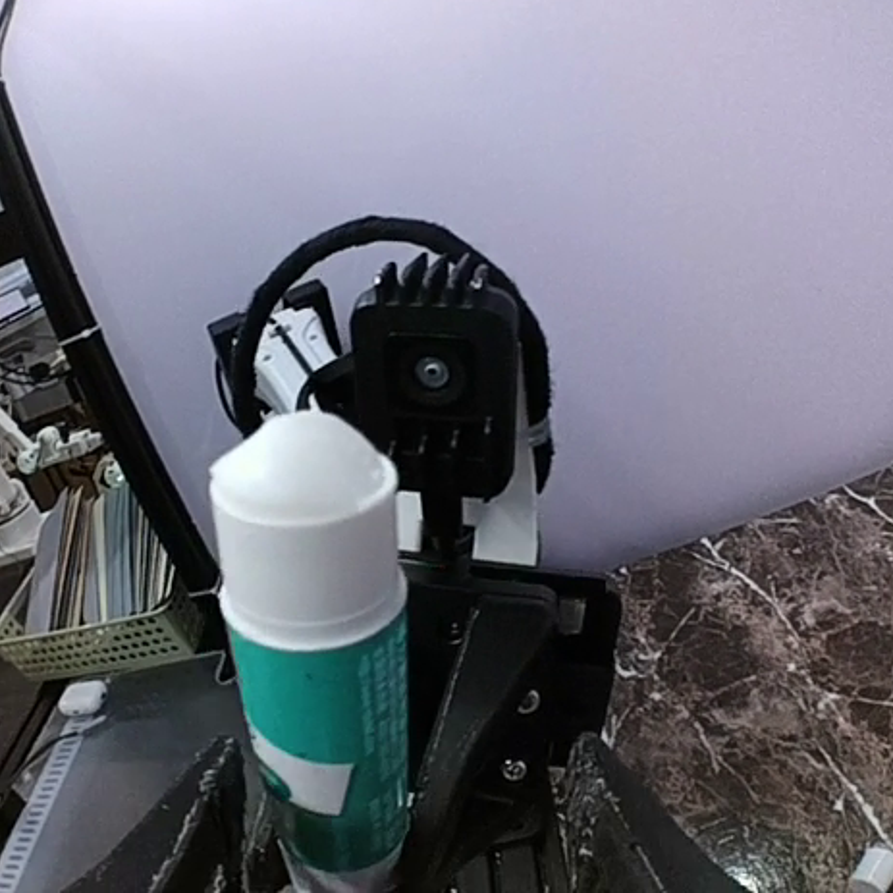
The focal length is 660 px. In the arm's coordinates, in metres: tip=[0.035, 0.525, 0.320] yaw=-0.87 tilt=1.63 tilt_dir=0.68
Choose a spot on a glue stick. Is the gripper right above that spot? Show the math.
Glue stick: pixel (301, 496)
Where the gripper would land: (405, 767)
Gap right in the picture ~ 0.005 m, after correcting for the viewing angle (in raw pixels, the point is left of the landing spot)
Gap up in the picture ~ -0.007 m, after correcting for the viewing angle (in raw pixels, the point is above the landing spot)
Picture right, in the arm's axes = (cos(yaw), sin(yaw)) = (cos(-0.87), sin(-0.87)) = (0.645, -0.764)
Picture up, in the arm's axes = (-sin(yaw), cos(yaw)) = (0.764, 0.645)
Move = gap right * picture right + gap up * picture up = 0.005 * (0.645, -0.764) + (-0.007) * (0.764, 0.645) = (-0.002, -0.008) m
Target = tip + move = (0.035, 0.525) + (-0.002, -0.008) = (0.033, 0.517) m
Distance to move = sqrt((-0.002)**2 + (-0.008)**2) = 0.008 m
Lined up (within 0.02 m)? 0.008 < 0.02, so yes
